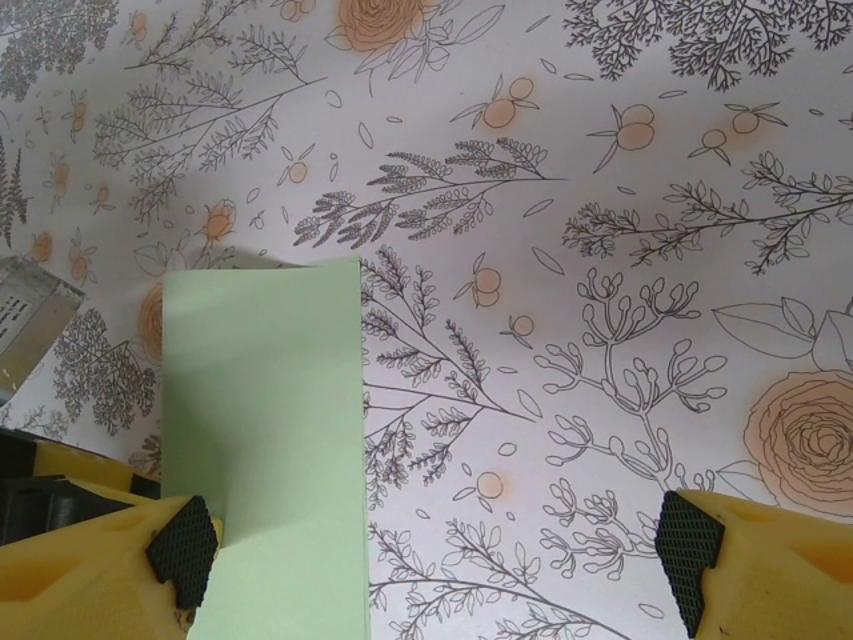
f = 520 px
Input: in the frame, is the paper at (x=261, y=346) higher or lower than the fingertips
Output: higher
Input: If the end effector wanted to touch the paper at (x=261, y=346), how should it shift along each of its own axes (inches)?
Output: left by 2.8, down by 1.2 and forward by 4.9
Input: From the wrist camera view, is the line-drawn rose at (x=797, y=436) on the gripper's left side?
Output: nope
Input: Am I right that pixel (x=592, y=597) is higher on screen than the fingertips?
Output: nope
